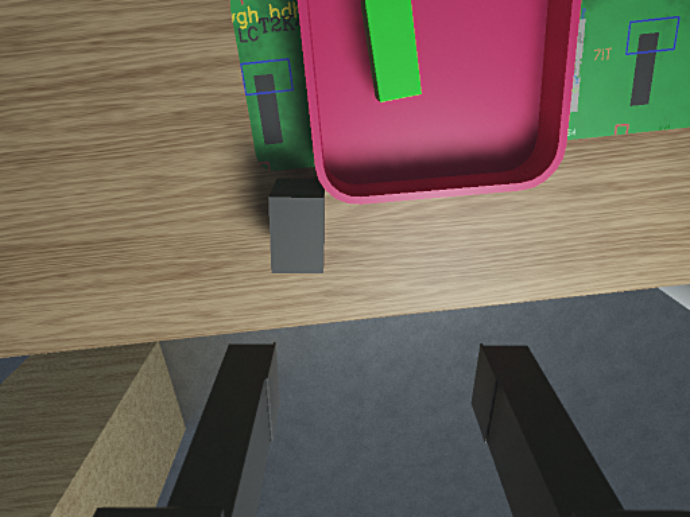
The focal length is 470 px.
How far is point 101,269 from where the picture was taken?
446 mm

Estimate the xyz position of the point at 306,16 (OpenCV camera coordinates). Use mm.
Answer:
(-27, -168, 327)

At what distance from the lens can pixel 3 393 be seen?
1.315 meters

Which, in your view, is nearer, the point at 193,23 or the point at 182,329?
the point at 193,23

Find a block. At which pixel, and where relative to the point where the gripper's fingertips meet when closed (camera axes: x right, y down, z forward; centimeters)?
[391,49], offset (2.3, -18.5, 19.1)

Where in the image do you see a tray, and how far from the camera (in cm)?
(462, 108), 39.4 cm

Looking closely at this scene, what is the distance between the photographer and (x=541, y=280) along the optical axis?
1.521ft

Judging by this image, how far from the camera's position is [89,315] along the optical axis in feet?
1.523

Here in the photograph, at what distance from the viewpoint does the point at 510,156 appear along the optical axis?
411mm

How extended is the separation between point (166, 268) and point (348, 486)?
1592 mm

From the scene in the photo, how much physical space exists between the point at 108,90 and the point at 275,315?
0.807 feet

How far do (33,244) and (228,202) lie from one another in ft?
0.612

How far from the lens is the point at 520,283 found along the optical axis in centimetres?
46.4

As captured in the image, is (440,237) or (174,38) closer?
(174,38)

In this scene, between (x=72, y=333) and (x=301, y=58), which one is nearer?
(x=301, y=58)

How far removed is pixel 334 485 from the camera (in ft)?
5.819

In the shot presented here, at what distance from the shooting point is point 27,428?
3.828ft

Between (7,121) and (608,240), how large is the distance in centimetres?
54.4

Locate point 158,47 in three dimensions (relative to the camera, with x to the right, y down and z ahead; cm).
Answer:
(-14.8, -16.7, 37.3)
